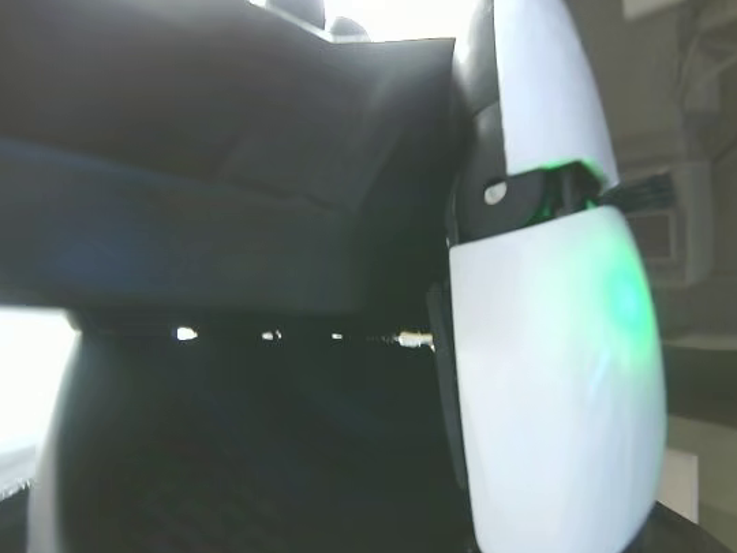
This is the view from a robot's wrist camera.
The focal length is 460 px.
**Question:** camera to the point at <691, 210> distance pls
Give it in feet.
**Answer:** 6.2 feet

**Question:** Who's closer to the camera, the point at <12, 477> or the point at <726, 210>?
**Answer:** the point at <12, 477>

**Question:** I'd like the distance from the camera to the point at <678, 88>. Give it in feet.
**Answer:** 5.9 feet

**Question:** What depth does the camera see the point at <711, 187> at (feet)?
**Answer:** 6.3 feet

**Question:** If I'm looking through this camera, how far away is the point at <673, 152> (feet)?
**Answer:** 6.2 feet

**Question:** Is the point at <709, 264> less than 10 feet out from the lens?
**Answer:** yes

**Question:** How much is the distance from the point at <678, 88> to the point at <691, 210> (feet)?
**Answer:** 1.7 feet

